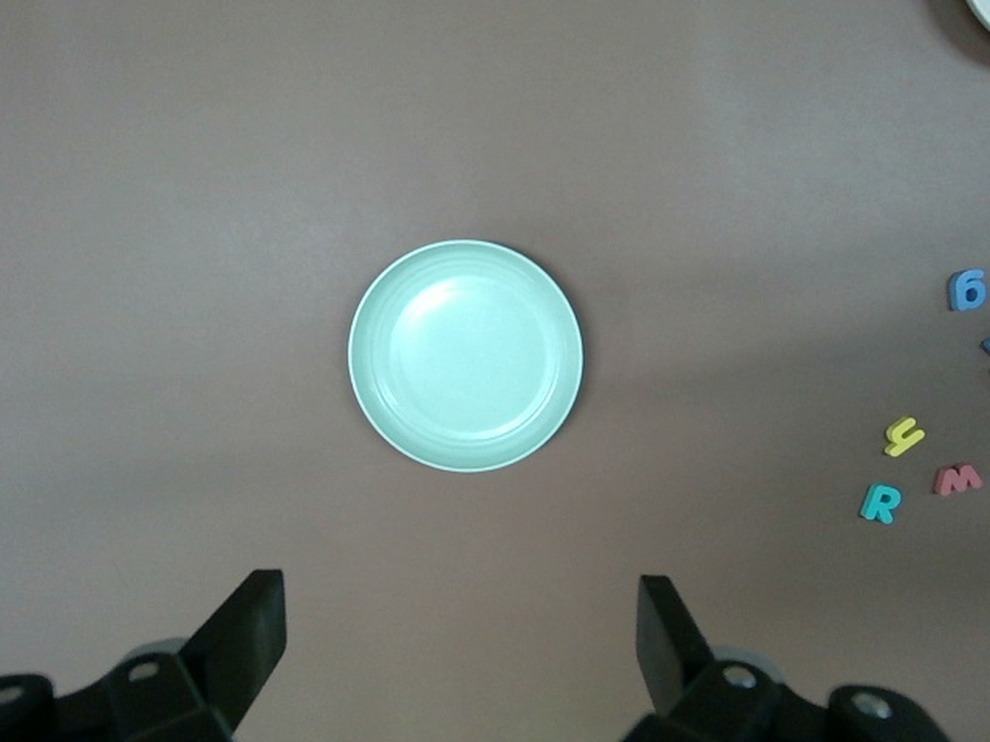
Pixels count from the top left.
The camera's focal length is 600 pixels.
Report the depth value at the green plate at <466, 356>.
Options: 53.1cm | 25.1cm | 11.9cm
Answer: 53.1cm
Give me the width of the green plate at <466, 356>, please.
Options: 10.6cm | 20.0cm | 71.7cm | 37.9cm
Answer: 20.0cm
